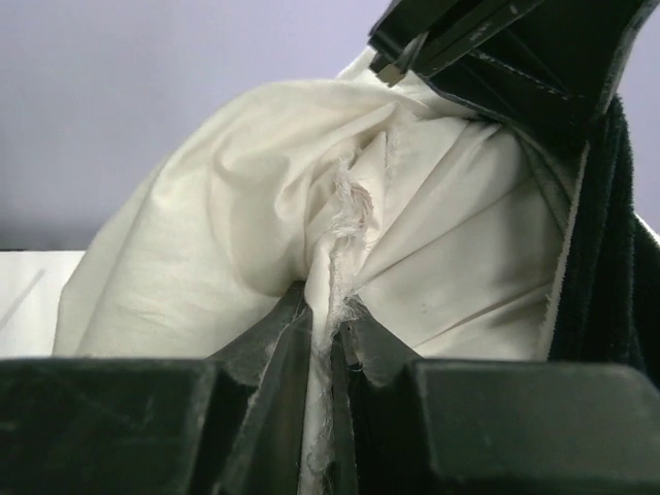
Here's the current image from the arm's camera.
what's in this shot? A close-up of bunched white fabric with a frayed edge held between dark gripper jaws, with another black object at the upper right.
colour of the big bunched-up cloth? The cloth is off-white.
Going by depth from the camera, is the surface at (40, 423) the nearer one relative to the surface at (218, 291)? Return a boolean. true
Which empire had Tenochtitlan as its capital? The Aztec Empire
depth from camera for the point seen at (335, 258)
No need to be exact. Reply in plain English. Roughly 137mm from the viewpoint.
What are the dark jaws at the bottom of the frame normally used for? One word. Gripping
